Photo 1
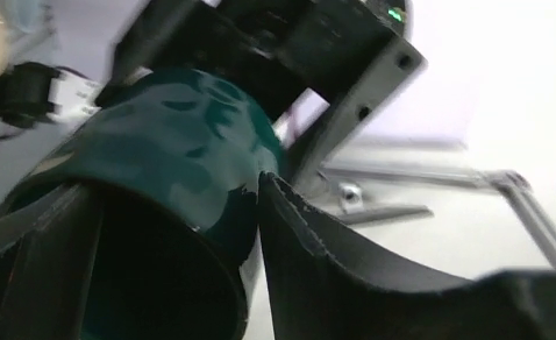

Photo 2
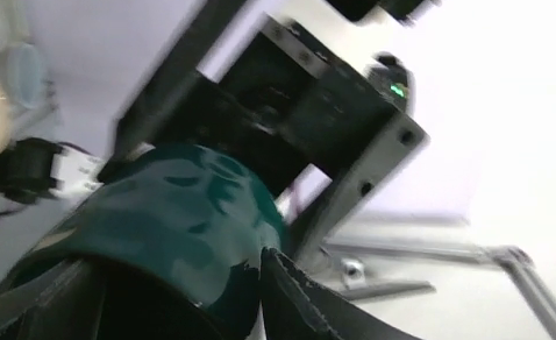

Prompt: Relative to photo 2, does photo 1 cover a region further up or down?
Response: down

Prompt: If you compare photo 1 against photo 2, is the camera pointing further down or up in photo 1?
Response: down

